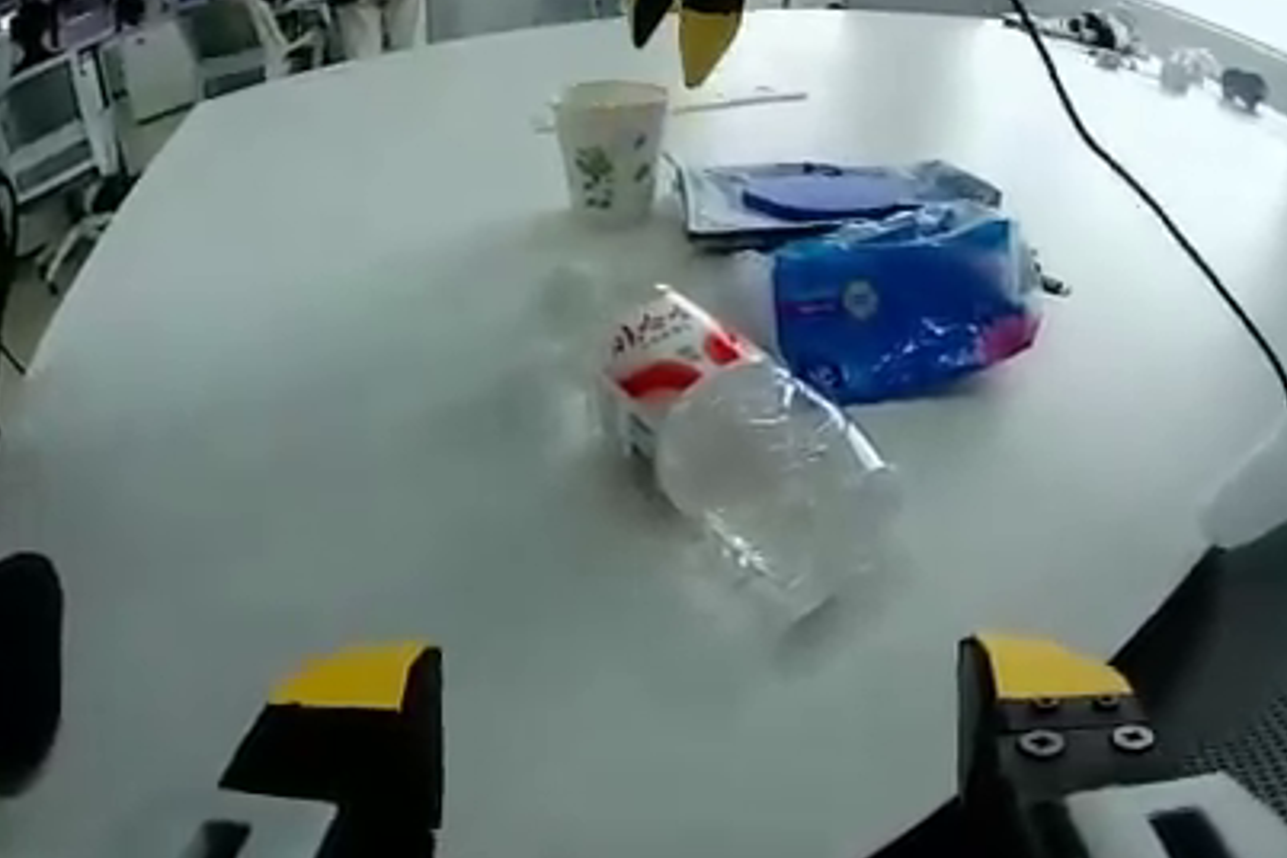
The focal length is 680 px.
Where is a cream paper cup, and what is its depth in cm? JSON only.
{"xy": [609, 148], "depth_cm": 38.7}
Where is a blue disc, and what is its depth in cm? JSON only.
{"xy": [827, 196], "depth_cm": 43.1}
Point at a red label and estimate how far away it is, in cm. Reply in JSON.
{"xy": [670, 376], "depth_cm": 22.1}
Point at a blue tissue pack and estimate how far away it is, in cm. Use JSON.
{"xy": [907, 305], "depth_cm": 30.9}
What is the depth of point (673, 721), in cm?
17.6
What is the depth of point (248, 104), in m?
0.785
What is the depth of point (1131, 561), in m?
0.217
